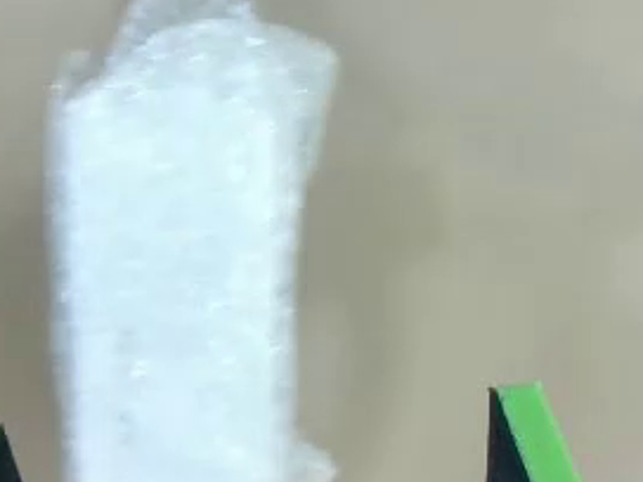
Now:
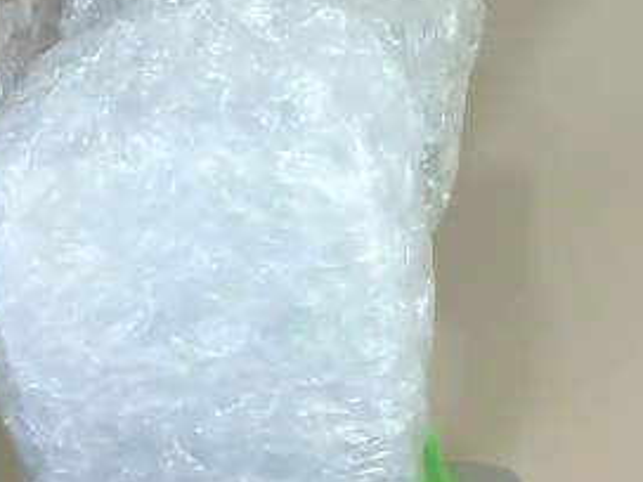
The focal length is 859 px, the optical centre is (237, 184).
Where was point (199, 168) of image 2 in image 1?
[190, 104]
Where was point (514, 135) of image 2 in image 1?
[365, 195]
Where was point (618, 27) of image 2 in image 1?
[441, 137]
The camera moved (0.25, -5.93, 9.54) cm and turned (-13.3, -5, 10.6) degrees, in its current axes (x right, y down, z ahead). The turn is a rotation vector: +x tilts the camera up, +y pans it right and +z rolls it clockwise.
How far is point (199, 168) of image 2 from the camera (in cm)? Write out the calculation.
Match in image 1: (190, 104)
Lens distortion: small
Corrected for the turn = (190, 104) rotated by (13.3, 5, -10.6) degrees = (231, -100)
Disparity in y = -100 − 168 = -268 px
Pixels from centre = -100 − 184 = -284 px
Depth = (focal length × move down − pixels from centre × move ahead) / disparity = (859 × (-5.93) − (-284) × 9.54) / (-268) = (-5093.87 − (-2709.36)) / (-268) = -2384.51 / (-268) = 8.9 cm
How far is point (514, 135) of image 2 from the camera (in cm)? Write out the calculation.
Match in image 1: (365, 195)
Lens distortion: too large to triangulate
Depth by eye ≈ 17.0 cm
